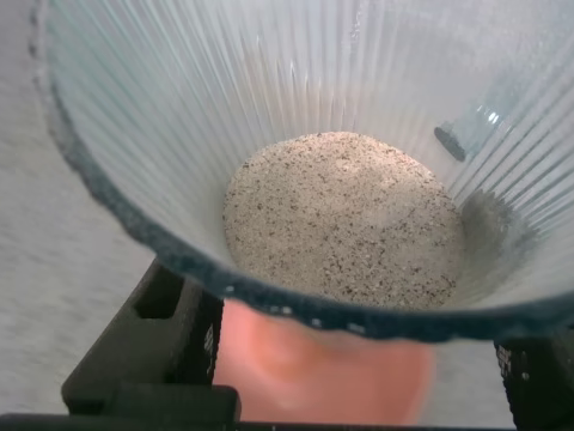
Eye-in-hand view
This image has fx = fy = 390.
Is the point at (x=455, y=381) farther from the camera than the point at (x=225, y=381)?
yes
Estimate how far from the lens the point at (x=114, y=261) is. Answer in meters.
roughly 0.28m
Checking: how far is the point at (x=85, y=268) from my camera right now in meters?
roughly 0.27m
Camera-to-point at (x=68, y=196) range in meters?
roughly 0.29m
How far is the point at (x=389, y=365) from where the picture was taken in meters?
roughly 0.24m
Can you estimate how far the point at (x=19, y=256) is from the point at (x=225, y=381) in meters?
roughly 0.16m
